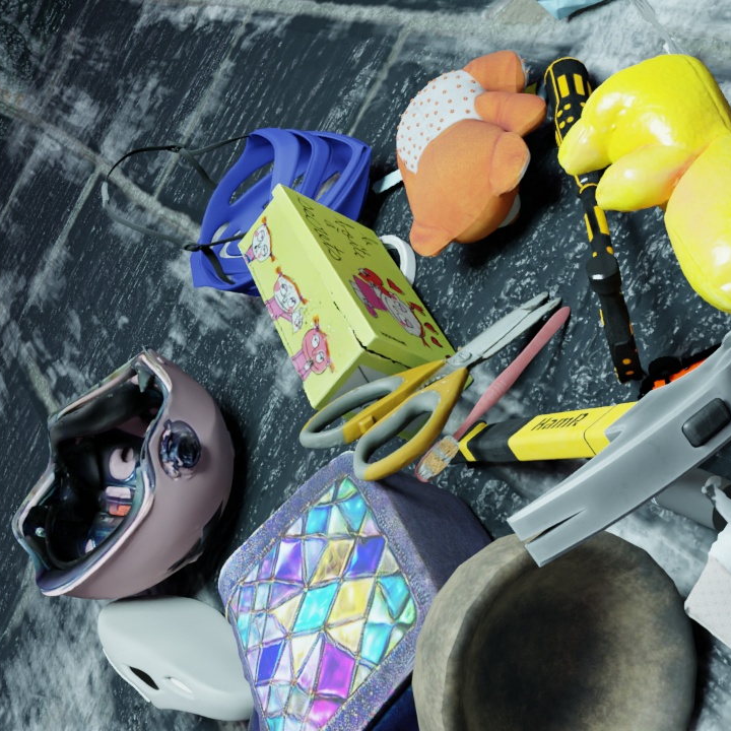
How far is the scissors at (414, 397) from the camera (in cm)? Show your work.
Opposite edges: (299, 433), (561, 301)
Actual span across the view ≈ 21.3 cm
Span in the image = sqrt((561 - 299)^2 + (433 - 301)^2) = 293 px
Focal length ≈ 930 px
Distance = focal length * actual span / span in the image = 930 * 21.3 / 293 = 67.6 cm
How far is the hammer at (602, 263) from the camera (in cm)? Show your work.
Opposite edges: (560, 58), (636, 381)
Actual span across the view ≈ 23.9 cm
Span in the image = sqrt((636 - 560)^2 + (381 - 58)^2) = 332 px
Distance = focal length * actual span / span in the image = 930 * 23.9 / 332 = 66.9 cm
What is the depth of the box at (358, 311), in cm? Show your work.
Opposite edges: (279, 185), (370, 381)
Actual span across the view ≈ 18.2 cm
Span in the image = sqrt((370 - 279)^2 + (381 - 185)^2) = 216 px
Distance = focal length * actual span / span in the image = 930 * 18.2 / 216 = 78.4 cm
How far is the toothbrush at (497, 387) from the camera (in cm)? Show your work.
Opposite edges: (570, 313), (418, 479)
Actual span across the view ≈ 15.8 cm
Span in the image = sqrt((570 - 418)^2 + (479 - 313)^2) = 225 px
Distance = focal length * actual span / span in the image = 930 * 15.8 / 225 = 65.3 cm
